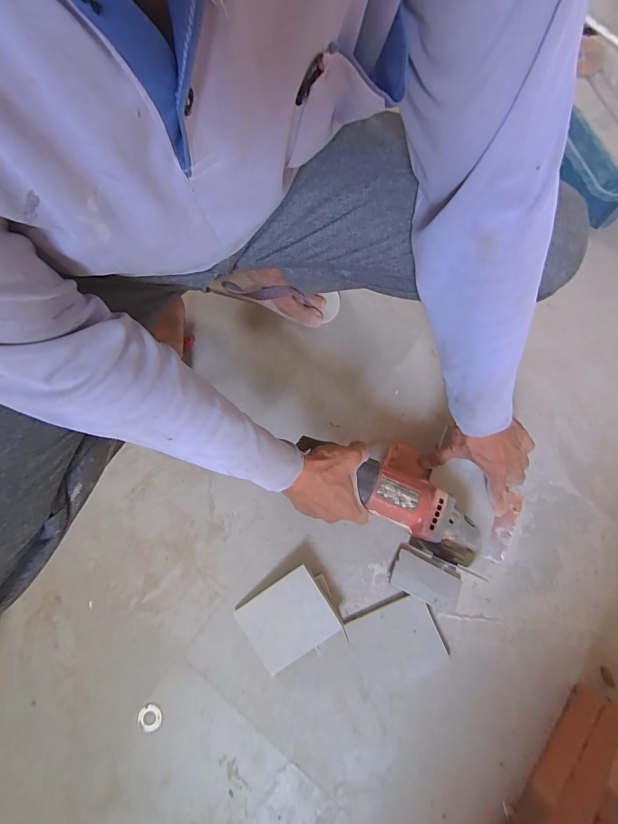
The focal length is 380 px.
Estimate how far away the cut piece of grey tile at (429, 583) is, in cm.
53.1
